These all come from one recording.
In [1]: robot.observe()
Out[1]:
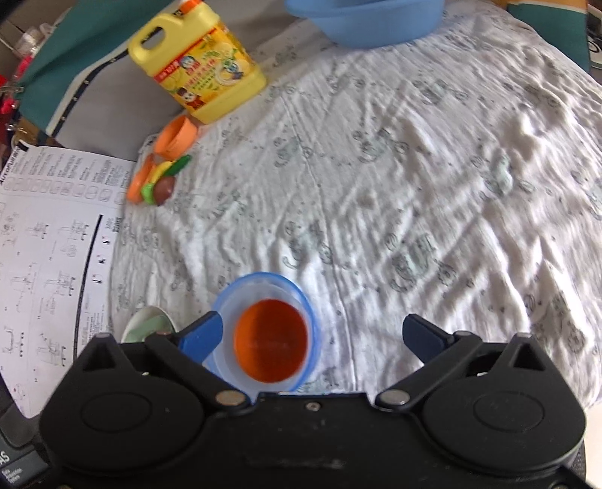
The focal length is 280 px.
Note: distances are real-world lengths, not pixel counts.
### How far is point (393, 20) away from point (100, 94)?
approx. 26.1in

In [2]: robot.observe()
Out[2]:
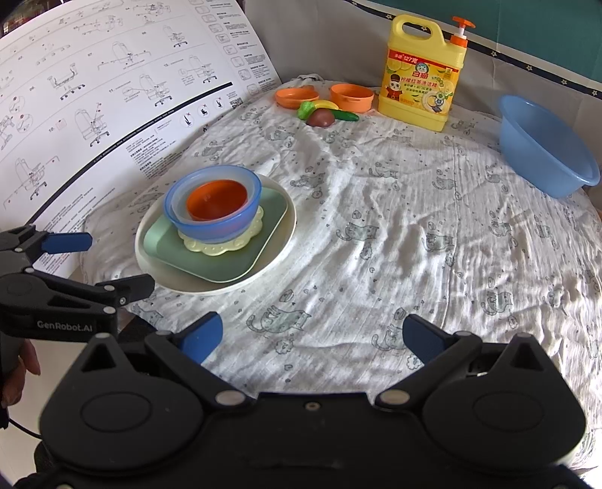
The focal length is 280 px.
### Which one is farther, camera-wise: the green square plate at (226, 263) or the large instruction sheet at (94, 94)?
the large instruction sheet

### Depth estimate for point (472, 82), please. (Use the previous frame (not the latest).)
approx. 9.4in

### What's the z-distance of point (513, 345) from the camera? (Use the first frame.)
approx. 2.7in

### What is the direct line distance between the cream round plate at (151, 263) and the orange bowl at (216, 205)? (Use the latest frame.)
approx. 3.8in

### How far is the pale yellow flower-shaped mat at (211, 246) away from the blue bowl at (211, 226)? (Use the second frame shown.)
approx. 1.4in

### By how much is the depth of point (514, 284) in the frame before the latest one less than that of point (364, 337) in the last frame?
2.8in

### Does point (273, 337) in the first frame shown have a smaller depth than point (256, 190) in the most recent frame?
yes

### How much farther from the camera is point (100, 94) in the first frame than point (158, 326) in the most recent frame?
9.3in

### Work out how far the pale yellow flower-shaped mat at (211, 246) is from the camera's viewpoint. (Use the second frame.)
approx. 10.8in

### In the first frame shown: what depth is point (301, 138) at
approx. 12.7in

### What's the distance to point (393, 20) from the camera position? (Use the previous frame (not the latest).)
approx. 10.2in

